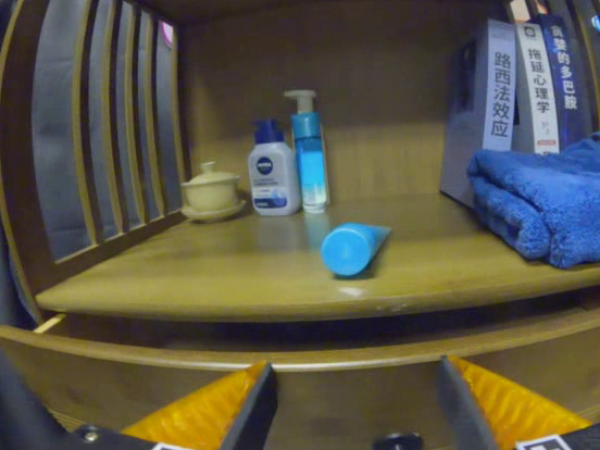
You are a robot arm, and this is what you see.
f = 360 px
depth excess of the blue pump bottle seen at (309, 153) over the blue tube seen at (353, 248) (centimetres) = 23
foreground pick, the small lidded cup seen at (211, 191) vs the folded blue towel seen at (586, 201) = folded blue towel
measured distance the blue tube seen at (353, 248) to the small lidded cup seen at (211, 191) (centimetres) = 29
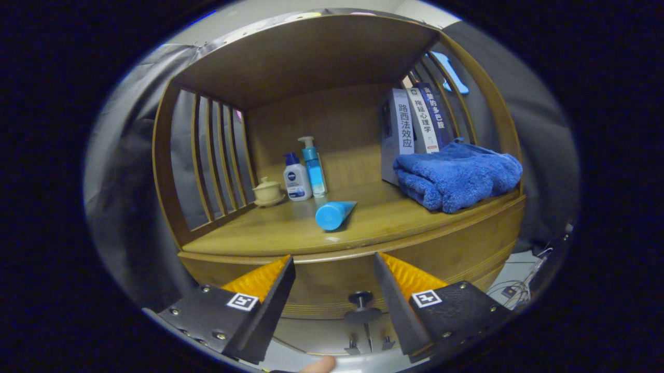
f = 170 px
depth excess of the wooden cabinet seen at (332, 155) over the folded blue towel seen at (456, 176) (centimetres) = 34
foreground pick, the spot at pixel (361, 283) vs the counter seen at (270, 235) = spot at pixel (361, 283)
measured distance the folded blue towel seen at (456, 176) to the counter seen at (270, 235) (centimetres) = 24
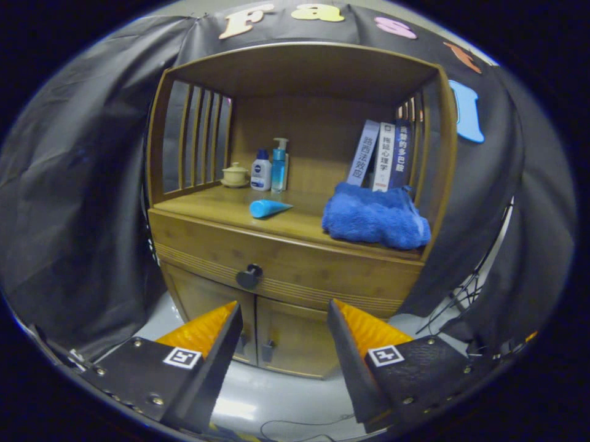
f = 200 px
depth excess of the small lidded jar seen at (235, 176) over the desk seen at (233, 212) (centimetres) = 19
foreground pick, the blue tube seen at (268, 208) vs the spot at pixel (294, 159) = blue tube seen at (268, 208)
measured distance the blue tube seen at (268, 208) to the blue towel seen at (375, 218) (centimetres) = 19
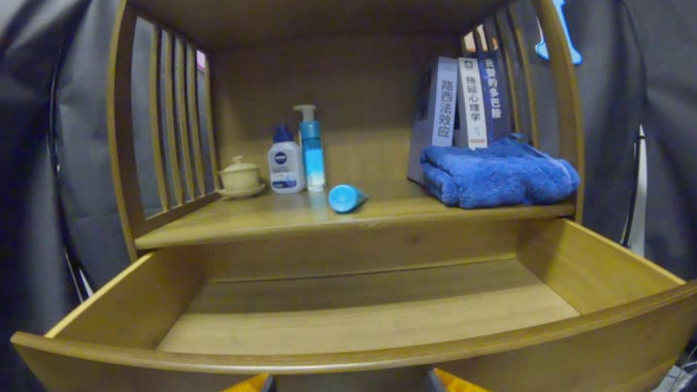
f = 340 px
foreground pick, the countertop seen at (264, 221) vs the spot at pixel (387, 14) = countertop seen at (264, 221)
measured distance the spot at pixel (529, 86) to the countertop seen at (264, 221) (centimetres) = 43
